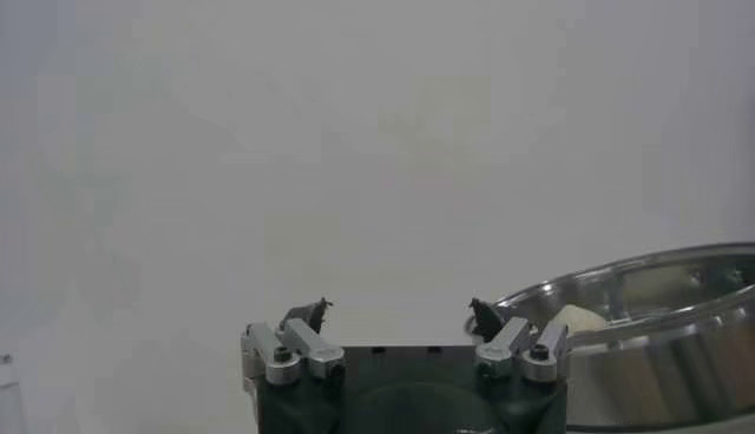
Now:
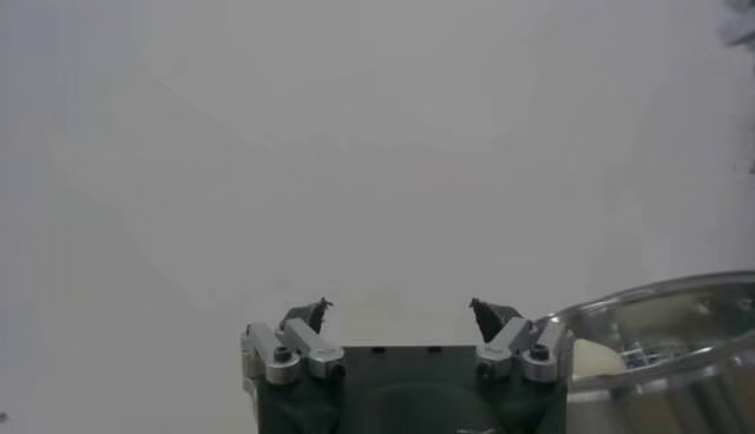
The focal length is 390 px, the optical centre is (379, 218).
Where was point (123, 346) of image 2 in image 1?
[123, 298]
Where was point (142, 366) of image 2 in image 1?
[142, 318]
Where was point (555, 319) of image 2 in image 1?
[547, 286]
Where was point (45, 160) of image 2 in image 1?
[45, 111]
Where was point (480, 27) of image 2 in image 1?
out of view
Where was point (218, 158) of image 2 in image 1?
[219, 116]
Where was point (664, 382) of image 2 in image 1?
[646, 339]
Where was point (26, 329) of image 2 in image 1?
[30, 278]
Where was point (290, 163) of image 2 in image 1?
[292, 124]
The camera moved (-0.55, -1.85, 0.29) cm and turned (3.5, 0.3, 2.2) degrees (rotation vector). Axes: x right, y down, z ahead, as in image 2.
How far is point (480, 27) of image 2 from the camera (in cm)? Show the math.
In image 1: out of view, so can't triangulate
Depth ≈ 67.1 cm
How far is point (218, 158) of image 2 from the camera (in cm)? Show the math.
In image 1: (219, 116)
Lens distortion: small
Without the rotation = (219, 116) rotated by (-3.5, -0.3, -2.2) degrees = (215, 147)
Parallax in y = 147 − 158 = -11 px
Pixels from centre = 147 − 218 = -71 px
Depth = (focal length × move down − pixels from centre × move ahead) / parallax = (390 × (-1.85) − (-71) × 0.29) / (-11) = (-721.5 − (-20.59)) / (-11) = -700.91 / (-11) = 63.7 cm
